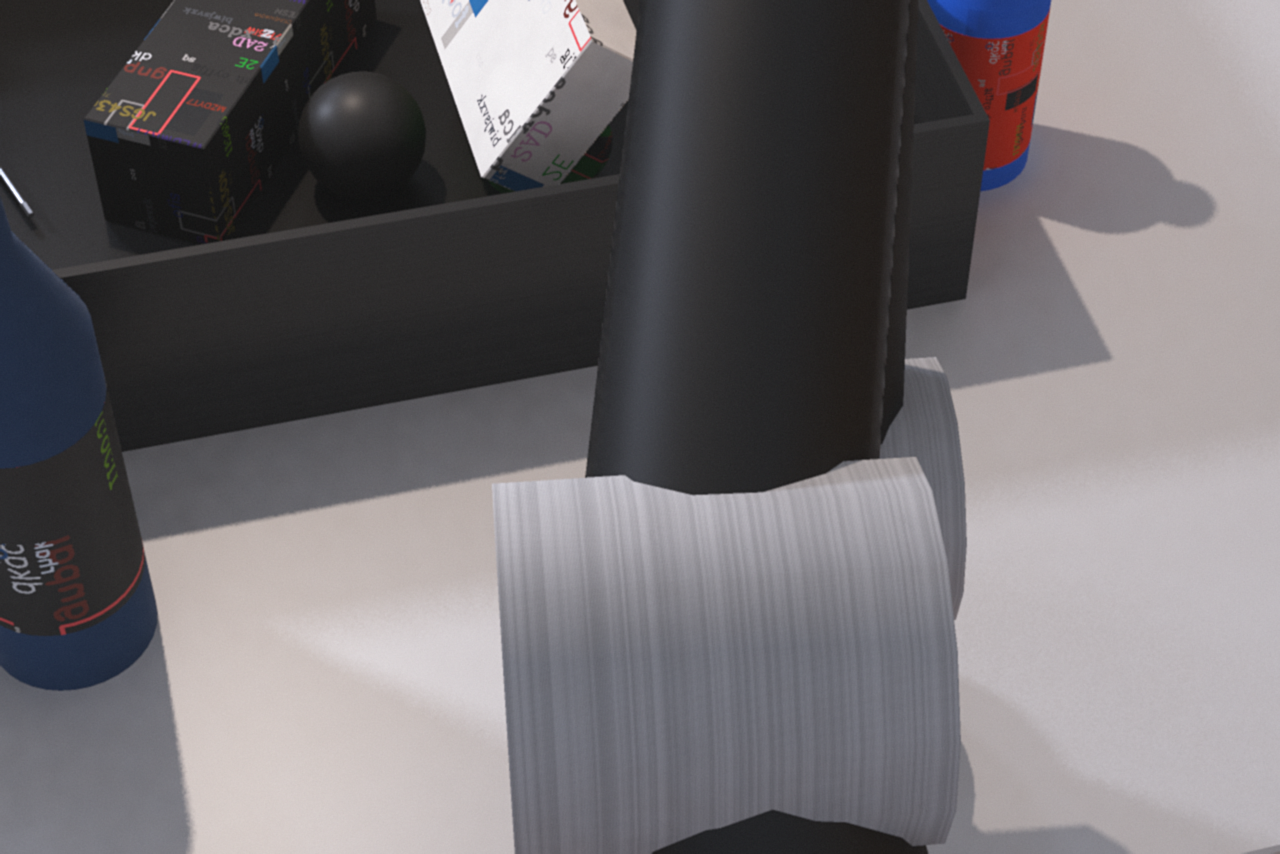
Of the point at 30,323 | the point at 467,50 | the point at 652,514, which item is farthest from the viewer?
the point at 467,50

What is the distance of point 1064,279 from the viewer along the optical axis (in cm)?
129.8

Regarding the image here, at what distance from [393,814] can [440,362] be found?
0.248 metres

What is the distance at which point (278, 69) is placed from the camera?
1.320 meters

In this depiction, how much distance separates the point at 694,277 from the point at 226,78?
673mm

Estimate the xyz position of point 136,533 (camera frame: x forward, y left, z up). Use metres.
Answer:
(1.100, 0.220, -0.047)

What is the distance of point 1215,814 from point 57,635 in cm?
50.6

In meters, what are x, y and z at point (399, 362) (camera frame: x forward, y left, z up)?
(1.220, 0.117, 0.031)

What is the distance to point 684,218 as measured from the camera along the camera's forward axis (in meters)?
0.683

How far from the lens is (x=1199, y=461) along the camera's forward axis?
1.214m

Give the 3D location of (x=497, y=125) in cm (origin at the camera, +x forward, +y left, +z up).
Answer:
(121.1, 6.9, 14.5)

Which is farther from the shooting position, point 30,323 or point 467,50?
point 467,50

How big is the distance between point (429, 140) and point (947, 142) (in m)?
0.309

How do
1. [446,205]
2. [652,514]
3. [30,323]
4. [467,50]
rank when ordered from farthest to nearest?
[467,50] → [446,205] → [30,323] → [652,514]

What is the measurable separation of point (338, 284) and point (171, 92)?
18.2 cm

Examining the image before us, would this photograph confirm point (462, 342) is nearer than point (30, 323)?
No

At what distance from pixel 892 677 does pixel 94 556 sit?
0.536 meters

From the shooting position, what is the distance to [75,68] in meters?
1.408

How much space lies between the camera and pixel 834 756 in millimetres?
624

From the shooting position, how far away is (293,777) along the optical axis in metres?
1.091

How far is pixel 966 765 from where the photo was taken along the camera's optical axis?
1095mm

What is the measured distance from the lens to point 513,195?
45.83 inches

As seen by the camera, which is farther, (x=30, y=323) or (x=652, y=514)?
(x=30, y=323)
